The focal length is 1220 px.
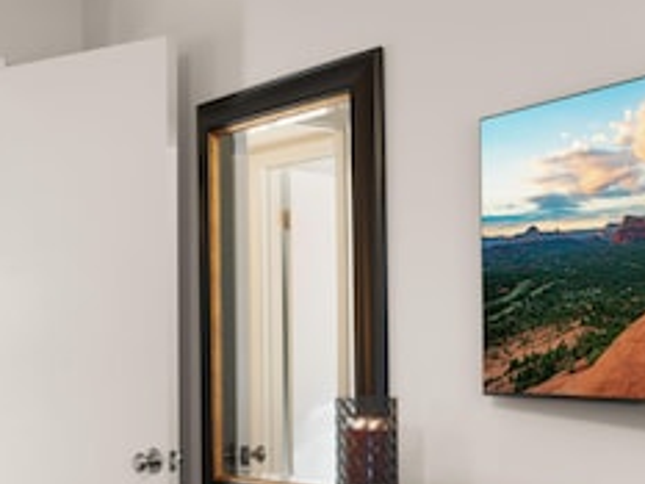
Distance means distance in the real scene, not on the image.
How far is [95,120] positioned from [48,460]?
1.02 meters

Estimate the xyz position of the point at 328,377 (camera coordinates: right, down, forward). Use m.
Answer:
(0.02, 0.35, 3.14)

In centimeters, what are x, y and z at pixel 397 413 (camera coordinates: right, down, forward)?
(17, 39, 273)

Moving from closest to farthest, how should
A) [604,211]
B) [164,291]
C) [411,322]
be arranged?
[604,211], [411,322], [164,291]

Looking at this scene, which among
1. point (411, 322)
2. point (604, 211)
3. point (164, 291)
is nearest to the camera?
point (604, 211)

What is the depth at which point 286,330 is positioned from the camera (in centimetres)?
330

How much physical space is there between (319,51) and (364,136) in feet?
1.05

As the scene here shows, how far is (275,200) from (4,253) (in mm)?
998

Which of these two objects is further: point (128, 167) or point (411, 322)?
point (128, 167)

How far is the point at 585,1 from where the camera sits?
8.03 feet

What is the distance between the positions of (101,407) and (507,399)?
1.46m

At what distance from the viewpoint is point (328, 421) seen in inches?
123

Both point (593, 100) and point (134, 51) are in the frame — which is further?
point (134, 51)

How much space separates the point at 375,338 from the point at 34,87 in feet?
5.01

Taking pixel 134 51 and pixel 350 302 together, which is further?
pixel 134 51

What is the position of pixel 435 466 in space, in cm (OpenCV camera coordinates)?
(26, 51, 274)

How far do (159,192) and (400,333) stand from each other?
3.29 ft

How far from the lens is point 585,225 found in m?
2.33

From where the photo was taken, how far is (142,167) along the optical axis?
358 centimetres

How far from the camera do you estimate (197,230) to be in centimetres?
366

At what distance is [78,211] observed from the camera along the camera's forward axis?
3.69m

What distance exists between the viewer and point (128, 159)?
3611mm

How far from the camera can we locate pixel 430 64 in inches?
111
